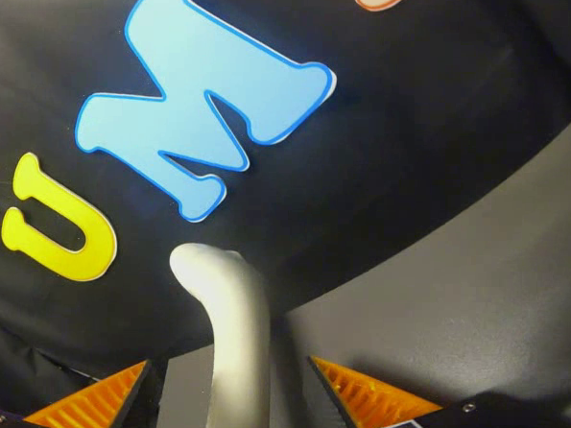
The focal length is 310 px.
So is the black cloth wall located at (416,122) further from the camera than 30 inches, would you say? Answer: No.
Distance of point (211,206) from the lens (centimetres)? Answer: 50.3 centimetres.
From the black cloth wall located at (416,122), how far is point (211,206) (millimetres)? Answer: 358 millimetres.
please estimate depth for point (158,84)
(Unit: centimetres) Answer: 38.7 centimetres.
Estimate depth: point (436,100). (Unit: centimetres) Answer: 39.9 centimetres.
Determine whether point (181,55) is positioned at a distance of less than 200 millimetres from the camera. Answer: No.
